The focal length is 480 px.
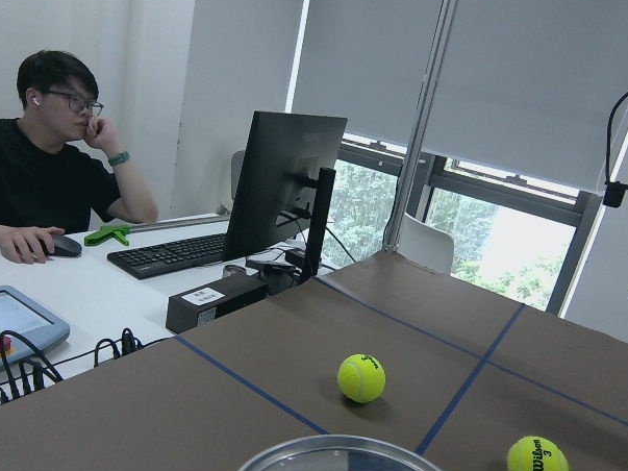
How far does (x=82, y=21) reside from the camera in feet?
7.472

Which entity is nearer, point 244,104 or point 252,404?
point 252,404

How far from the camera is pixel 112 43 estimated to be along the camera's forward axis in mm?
2298

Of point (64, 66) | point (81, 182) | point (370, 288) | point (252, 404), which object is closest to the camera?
point (252, 404)

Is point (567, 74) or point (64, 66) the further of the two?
point (567, 74)

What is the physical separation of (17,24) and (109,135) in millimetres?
1133

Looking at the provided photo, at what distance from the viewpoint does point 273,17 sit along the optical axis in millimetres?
2563

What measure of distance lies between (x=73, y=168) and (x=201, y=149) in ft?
3.129

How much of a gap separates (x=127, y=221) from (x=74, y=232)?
159mm

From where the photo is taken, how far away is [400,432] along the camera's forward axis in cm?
65.7

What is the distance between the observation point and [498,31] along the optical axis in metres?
2.372

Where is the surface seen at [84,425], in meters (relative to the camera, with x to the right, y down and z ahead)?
(-0.263, 0.219, 0.552)

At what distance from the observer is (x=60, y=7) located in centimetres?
223.5

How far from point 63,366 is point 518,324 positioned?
0.929m

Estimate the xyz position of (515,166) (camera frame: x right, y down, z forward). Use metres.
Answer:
(1.008, -0.348, 2.434)

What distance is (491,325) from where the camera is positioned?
1.062 metres

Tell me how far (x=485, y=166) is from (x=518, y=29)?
66.2 cm

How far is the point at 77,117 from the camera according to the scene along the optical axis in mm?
1427

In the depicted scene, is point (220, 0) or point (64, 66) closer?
point (64, 66)

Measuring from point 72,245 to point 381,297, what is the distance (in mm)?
778

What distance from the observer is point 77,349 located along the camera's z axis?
2.752 feet

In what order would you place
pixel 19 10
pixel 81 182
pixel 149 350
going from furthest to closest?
pixel 19 10 → pixel 81 182 → pixel 149 350

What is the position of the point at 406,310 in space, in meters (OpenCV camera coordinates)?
(0.201, 0.161, 1.048)
